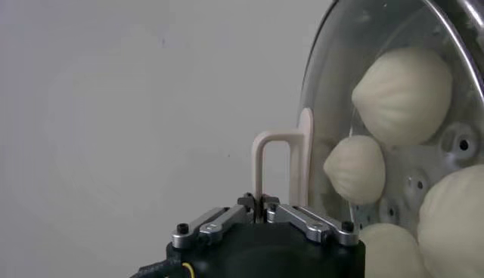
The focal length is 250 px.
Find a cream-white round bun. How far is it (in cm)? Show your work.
Pixel: (402, 92)
Edge pixels: (374, 63), (438, 127)
Span in the image = sqrt((438 - 374)^2 + (127 - 63)^2) = 91 px
Actual span: about 6.8 cm
Distance from the camera = focal length * actual span / span in the image = 250 * 6.8 / 91 = 18.7 cm
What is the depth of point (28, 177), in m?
0.543
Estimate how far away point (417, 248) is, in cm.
19.3
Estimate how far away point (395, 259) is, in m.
0.193
